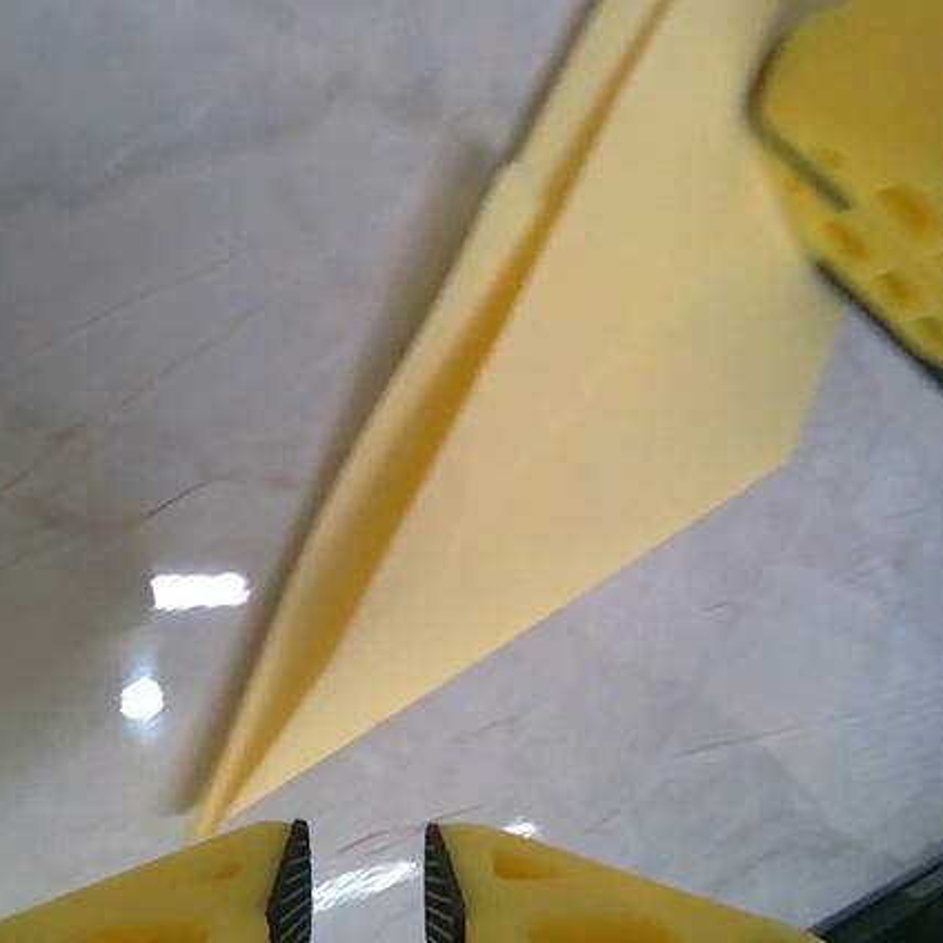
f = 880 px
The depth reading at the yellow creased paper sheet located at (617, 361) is 14.0cm.
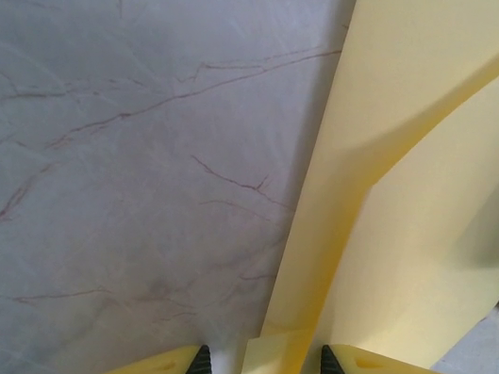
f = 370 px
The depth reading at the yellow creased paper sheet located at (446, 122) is 9.9cm.
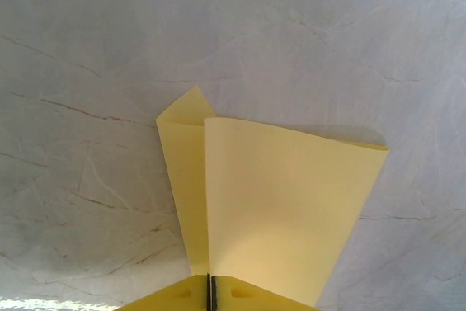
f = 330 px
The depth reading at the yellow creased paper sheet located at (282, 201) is 10.8cm.
